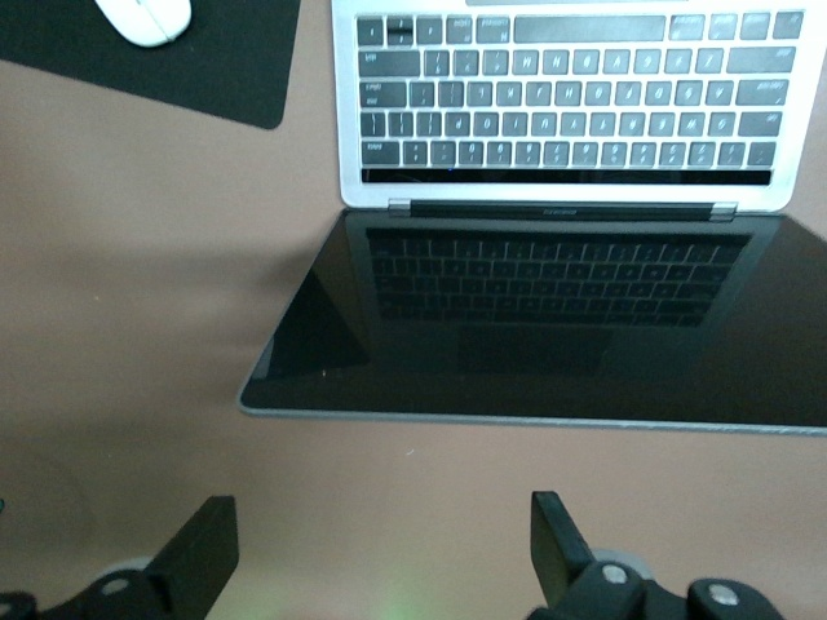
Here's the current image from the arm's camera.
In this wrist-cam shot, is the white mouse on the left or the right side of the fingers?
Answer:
For the white mouse, it's left.
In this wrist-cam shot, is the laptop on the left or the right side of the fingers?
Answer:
For the laptop, it's right.
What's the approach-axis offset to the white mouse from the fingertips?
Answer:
17.4 centimeters in the pointing direction.
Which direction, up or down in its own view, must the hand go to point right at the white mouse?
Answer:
Up, in the camera frame.
